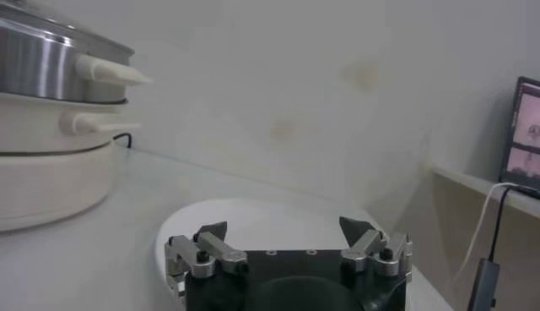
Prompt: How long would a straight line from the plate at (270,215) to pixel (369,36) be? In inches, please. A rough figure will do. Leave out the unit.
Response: 19

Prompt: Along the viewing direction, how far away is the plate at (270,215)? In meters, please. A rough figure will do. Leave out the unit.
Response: 0.49

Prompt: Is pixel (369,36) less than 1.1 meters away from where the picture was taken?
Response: Yes

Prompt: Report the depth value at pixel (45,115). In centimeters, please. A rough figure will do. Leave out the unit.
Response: 28

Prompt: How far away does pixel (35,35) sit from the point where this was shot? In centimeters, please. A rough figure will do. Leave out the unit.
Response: 26

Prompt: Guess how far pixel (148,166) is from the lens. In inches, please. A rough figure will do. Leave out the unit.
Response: 24

